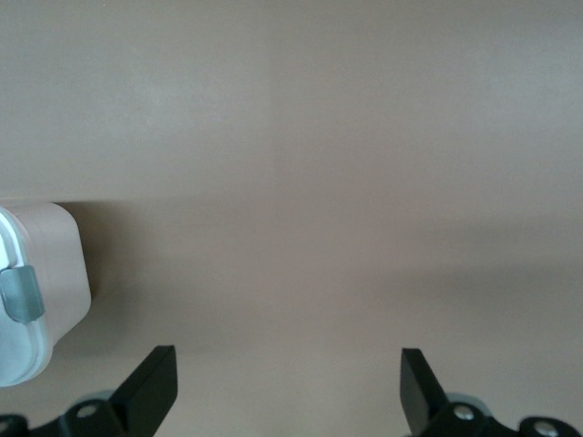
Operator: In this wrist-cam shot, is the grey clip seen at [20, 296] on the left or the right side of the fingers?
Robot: left
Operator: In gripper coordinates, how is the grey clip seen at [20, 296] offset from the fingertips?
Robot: Left by 12.9 in, down by 2.3 in, forward by 10.5 in.
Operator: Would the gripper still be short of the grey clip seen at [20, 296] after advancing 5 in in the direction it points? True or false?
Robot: True.
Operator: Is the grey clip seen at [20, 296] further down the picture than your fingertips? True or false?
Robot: False.
